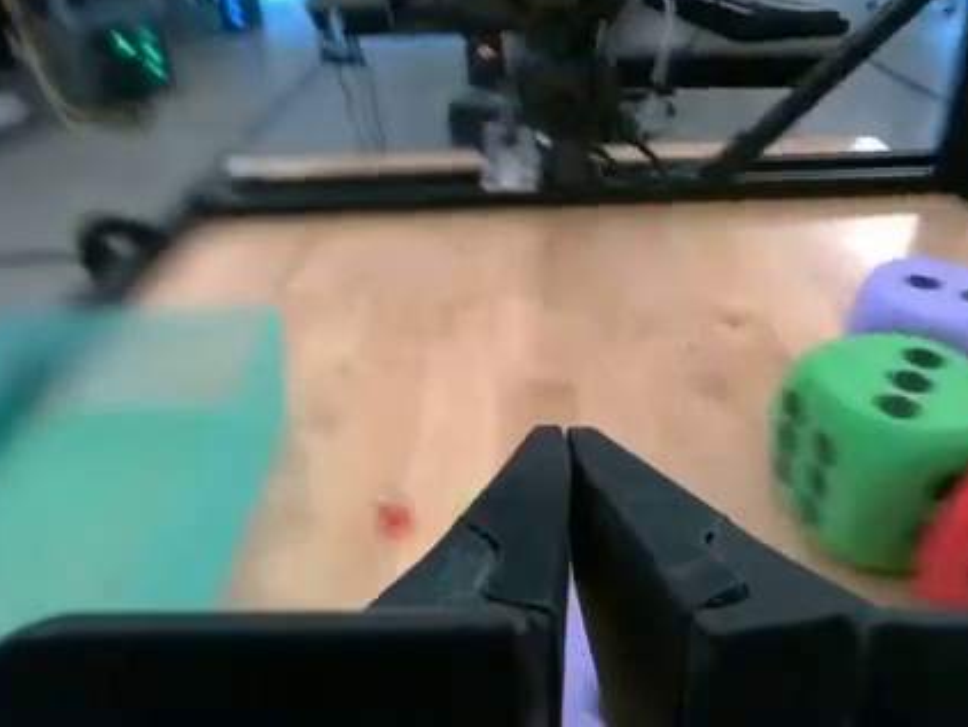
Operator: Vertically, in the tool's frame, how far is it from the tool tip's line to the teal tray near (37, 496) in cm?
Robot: down: 16.5
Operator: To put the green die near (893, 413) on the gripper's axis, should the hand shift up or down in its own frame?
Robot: down
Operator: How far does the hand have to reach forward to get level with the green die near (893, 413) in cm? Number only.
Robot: 17.2
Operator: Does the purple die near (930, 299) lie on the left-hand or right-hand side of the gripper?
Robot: right
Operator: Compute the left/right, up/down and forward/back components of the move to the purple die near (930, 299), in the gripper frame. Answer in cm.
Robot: right: 20.7, down: 6.0, forward: 25.6
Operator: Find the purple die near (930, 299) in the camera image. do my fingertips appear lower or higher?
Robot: lower
